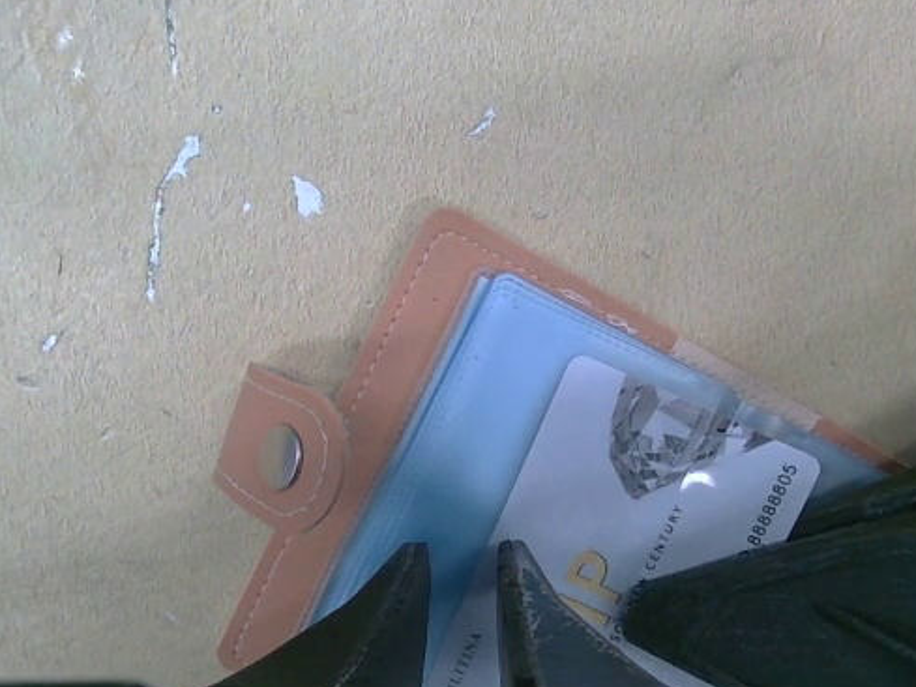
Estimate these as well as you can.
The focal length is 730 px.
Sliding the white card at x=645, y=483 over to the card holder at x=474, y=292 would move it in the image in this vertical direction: up.
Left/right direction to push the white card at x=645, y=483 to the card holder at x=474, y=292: left.
